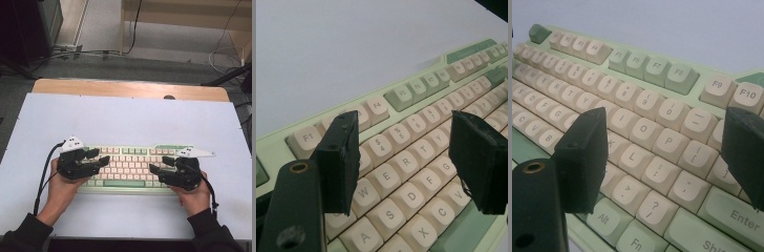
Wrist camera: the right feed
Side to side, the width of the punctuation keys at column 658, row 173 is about 1.8 cm.
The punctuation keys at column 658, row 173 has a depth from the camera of 12.9 cm.
